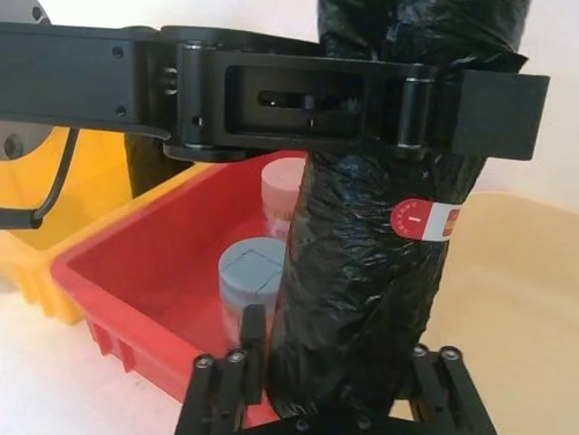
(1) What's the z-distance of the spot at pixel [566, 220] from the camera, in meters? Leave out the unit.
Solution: 0.331
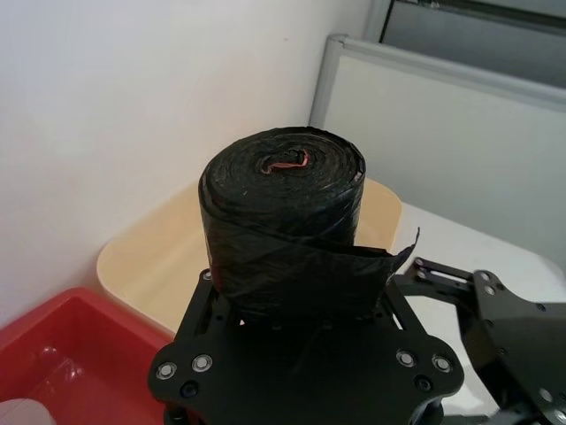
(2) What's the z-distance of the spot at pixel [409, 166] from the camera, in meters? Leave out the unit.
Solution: 0.678
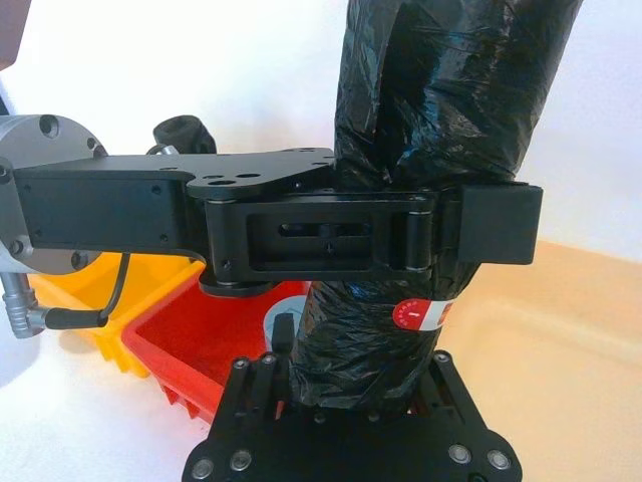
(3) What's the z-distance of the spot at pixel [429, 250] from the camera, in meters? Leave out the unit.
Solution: 0.095
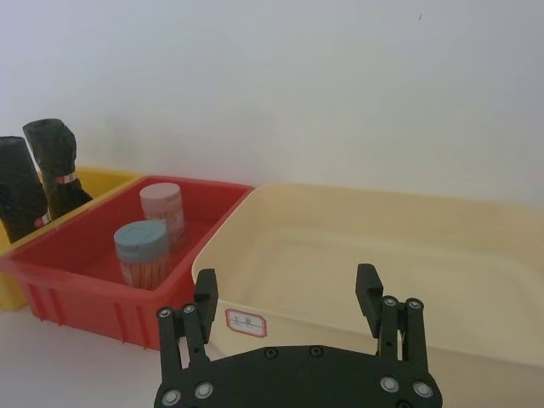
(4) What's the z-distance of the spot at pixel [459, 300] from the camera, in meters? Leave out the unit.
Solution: 0.366
